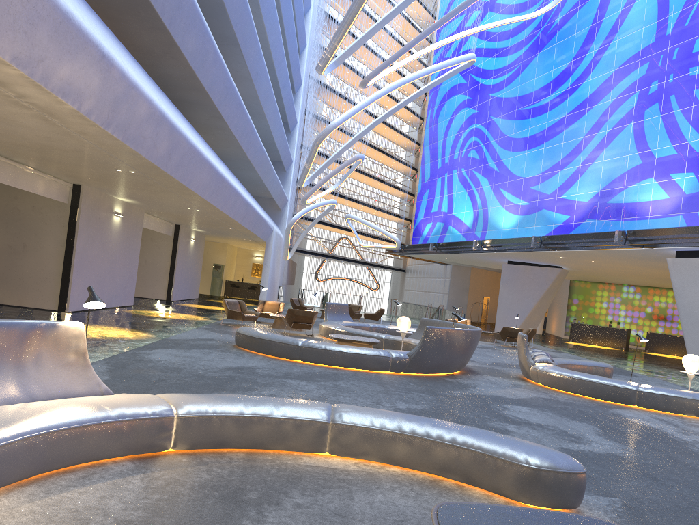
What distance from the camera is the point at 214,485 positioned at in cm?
442

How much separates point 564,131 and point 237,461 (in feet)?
87.9

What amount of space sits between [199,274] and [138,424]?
92.1ft

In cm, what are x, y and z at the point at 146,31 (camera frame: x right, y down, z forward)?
(-457, -566, 1361)

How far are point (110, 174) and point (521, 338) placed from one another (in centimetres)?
986

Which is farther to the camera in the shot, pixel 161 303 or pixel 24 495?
pixel 161 303

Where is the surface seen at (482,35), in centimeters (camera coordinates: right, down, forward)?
(797, -1483, 3632)

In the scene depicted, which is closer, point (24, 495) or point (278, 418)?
point (24, 495)

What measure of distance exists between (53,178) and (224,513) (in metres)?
13.6

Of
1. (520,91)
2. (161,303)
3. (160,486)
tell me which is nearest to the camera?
(160,486)

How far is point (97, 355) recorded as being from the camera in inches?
383

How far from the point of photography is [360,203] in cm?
5260

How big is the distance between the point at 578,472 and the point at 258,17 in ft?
76.9

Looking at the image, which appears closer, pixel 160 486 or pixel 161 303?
pixel 160 486

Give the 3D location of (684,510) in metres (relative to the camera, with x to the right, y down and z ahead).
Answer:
(2.86, 1.93, 5.16)

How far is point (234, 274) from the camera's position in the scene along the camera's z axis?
4380 cm

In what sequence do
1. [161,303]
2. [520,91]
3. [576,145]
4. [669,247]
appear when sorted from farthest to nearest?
[520,91] > [576,145] > [161,303] > [669,247]

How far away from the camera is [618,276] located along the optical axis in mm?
33643

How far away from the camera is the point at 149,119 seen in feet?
33.6

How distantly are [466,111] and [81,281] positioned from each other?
88.9ft

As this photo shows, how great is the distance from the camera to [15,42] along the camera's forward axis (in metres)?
6.22

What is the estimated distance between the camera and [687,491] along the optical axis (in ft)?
18.9

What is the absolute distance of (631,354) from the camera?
28342 millimetres
